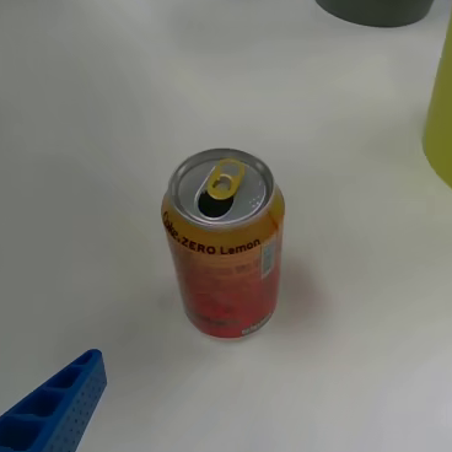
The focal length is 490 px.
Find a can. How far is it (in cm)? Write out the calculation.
Location: (224, 227)
Edges: (168, 243), (280, 243)
Size in pixels = 280 - 168 = 112 px
Actual size ≈ 5.9 cm
Depth = focal length · actual size / size in pixels = 490 · 5.9 / 112 = 25.8 cm
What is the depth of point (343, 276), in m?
0.36
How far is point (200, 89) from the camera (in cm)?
49.4
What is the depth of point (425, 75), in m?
0.53
